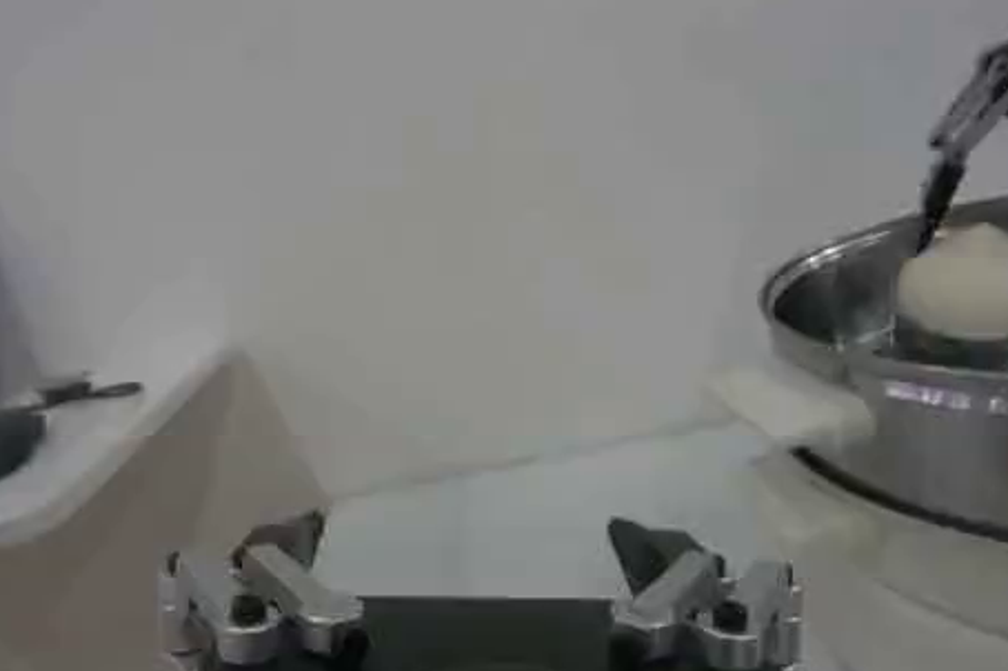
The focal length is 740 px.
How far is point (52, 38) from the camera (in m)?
0.707
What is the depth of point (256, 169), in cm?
72.5
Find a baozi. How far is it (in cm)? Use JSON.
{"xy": [975, 285], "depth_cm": 42.4}
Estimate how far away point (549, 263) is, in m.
0.723
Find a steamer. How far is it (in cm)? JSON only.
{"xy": [971, 418], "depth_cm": 29.1}
